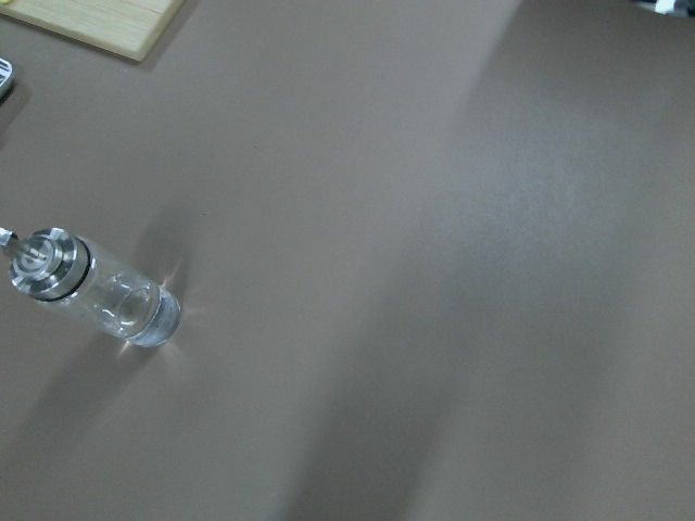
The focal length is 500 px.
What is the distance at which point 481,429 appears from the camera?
43.8 centimetres

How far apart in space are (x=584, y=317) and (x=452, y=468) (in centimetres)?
18.3

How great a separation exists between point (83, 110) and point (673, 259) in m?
0.67

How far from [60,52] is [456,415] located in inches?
25.39

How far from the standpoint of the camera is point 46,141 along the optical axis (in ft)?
1.95

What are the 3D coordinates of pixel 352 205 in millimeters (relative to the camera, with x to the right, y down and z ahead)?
(4, -56, 525)

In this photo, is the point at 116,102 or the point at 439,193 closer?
the point at 439,193

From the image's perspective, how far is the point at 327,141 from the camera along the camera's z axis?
555mm

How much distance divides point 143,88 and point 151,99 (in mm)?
20

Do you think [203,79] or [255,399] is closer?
[255,399]

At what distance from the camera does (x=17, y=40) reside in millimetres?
654

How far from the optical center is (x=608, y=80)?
54.5cm

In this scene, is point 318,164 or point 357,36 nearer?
point 318,164

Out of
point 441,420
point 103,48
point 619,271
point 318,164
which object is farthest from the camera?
point 103,48

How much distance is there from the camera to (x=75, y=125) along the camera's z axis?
0.60 metres

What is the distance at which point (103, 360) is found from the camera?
19.49 inches

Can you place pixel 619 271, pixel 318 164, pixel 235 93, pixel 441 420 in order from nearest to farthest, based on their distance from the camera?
pixel 441 420
pixel 619 271
pixel 318 164
pixel 235 93

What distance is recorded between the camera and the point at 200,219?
1.763ft

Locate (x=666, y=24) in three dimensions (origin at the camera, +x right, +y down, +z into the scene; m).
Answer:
(0.357, -0.264, 0.562)

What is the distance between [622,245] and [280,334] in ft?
1.11

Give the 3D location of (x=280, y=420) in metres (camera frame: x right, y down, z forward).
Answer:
(-0.062, 0.148, 0.458)

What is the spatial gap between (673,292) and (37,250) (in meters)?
0.53

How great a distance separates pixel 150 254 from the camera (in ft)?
1.74
